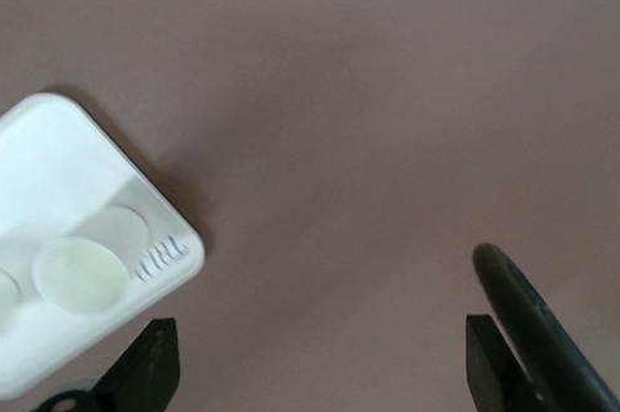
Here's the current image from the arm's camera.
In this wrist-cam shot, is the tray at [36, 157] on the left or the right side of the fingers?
Left
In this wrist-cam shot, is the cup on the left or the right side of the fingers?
Left
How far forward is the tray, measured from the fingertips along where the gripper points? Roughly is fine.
Approx. 29 cm
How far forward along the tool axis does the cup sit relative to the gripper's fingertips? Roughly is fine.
Approx. 24 cm
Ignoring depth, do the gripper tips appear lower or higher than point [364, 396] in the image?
Higher
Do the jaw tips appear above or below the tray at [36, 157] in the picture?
Below
